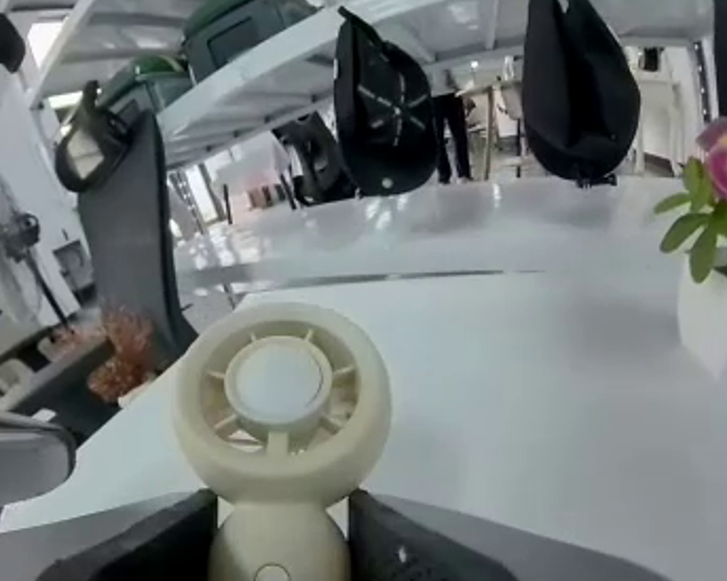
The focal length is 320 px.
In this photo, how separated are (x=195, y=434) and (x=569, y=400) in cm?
21.0

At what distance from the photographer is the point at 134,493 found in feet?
0.500

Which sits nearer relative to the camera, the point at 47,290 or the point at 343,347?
the point at 343,347

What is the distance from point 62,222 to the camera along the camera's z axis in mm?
2999

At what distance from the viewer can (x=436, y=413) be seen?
199 millimetres

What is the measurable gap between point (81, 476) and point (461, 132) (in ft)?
9.960

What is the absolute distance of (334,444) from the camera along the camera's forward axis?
8.4 centimetres

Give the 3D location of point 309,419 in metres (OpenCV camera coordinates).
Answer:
(-0.015, 0.038, 0.089)

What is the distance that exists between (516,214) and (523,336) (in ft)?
1.507

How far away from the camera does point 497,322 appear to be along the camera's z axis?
27.8cm

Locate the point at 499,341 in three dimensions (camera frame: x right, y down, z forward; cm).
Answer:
(10.9, 3.8, 25.3)

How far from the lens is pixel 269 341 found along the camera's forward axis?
0.328ft

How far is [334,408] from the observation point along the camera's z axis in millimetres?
96

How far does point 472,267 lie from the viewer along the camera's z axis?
0.533 m

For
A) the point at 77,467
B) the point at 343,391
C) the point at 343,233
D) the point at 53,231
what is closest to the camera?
the point at 343,391

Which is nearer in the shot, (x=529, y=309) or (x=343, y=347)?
(x=343, y=347)

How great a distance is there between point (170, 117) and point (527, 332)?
738 mm

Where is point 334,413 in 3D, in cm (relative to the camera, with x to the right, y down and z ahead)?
(-0.8, 3.8, 9.5)

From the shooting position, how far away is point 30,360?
0.546 m

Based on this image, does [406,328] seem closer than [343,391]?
No

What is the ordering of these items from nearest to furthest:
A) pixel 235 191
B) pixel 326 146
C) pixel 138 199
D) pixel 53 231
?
pixel 138 199
pixel 326 146
pixel 235 191
pixel 53 231

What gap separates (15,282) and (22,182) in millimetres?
1547

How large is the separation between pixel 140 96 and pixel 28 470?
966mm
